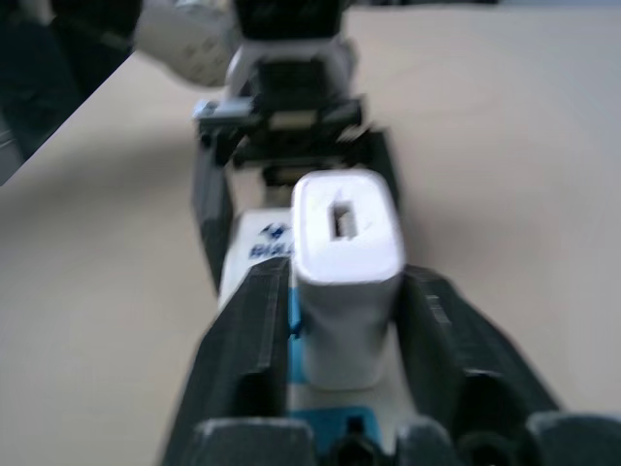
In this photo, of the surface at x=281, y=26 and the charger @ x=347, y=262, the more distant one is the surface at x=281, y=26.
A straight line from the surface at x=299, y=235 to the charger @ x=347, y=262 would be 1.4 cm long.
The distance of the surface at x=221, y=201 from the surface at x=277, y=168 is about 4.5 cm.
